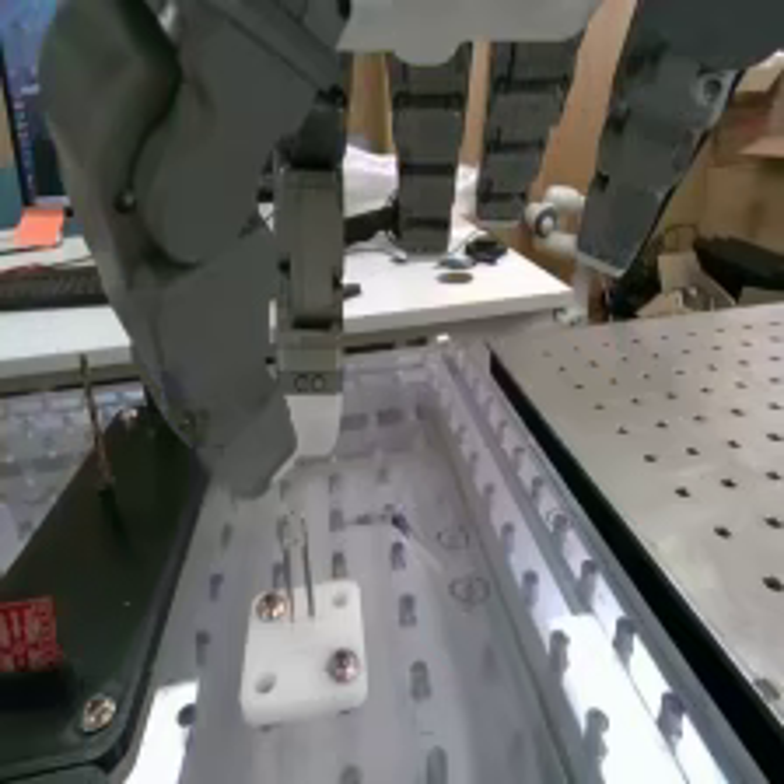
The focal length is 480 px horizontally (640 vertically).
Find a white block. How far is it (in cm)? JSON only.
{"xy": [302, 680], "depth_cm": 14.9}
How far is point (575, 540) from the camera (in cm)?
20.3
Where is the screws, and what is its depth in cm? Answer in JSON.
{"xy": [344, 666], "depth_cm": 15.1}
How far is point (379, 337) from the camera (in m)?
0.67
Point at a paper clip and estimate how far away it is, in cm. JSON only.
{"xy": [309, 582], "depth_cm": 17.6}
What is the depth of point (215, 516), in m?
0.23
